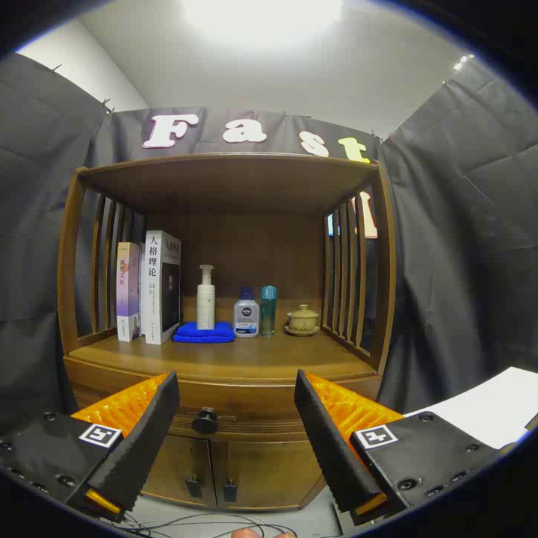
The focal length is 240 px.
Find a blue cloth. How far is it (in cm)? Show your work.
Pixel: (216, 335)
Opposite edges: (176, 332), (232, 332)
Size in pixels = 232 − 176 = 56 px
Physical size ≈ 12.1 cm
Distance = focal length × physical size ÷ size in pixels = 240 × 12.1 ÷ 56 = 51.9 cm
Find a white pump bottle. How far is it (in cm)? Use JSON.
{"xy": [205, 288], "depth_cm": 56.5}
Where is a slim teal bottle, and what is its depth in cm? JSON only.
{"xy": [269, 292], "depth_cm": 56.2}
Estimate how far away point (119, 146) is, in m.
1.024
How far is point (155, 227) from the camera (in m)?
0.673
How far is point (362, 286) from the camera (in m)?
0.418
